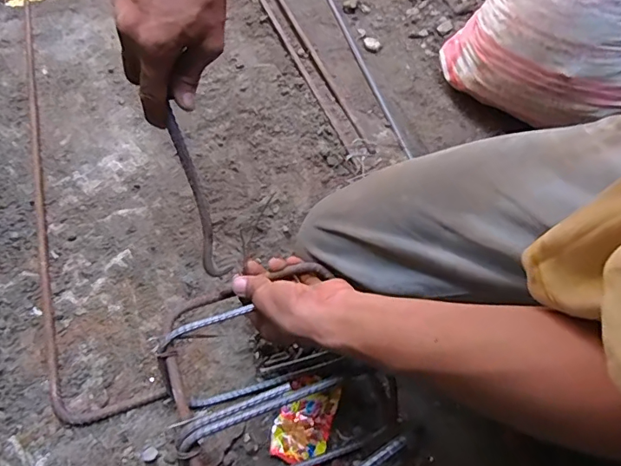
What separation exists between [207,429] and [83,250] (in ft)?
1.04

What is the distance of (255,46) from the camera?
90.1 centimetres

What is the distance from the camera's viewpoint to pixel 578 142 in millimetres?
408

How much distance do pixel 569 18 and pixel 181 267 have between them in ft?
1.90

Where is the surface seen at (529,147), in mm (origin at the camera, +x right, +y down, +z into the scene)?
(193, -76, 434)

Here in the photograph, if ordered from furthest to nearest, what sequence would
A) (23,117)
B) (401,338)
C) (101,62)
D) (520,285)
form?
1. (101,62)
2. (23,117)
3. (520,285)
4. (401,338)

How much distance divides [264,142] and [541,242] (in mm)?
517

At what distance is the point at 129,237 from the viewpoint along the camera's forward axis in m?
0.61

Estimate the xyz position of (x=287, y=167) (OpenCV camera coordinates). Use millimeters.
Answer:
(-34, -96, 720)

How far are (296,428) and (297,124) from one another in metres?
0.46

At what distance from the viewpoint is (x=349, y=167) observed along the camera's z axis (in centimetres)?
71.7

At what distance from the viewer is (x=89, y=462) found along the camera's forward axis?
466 mm

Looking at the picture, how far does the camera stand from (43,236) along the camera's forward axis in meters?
0.62

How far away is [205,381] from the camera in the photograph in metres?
0.52

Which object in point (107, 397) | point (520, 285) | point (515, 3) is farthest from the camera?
point (515, 3)

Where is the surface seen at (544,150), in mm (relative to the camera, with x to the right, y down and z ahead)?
(200, -71, 421)

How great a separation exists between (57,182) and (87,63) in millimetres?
285

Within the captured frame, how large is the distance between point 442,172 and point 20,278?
19.54 inches

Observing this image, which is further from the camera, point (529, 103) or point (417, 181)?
point (529, 103)

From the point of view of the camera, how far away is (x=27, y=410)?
488mm

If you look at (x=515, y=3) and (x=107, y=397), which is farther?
(x=515, y=3)

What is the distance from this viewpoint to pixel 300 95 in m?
0.82
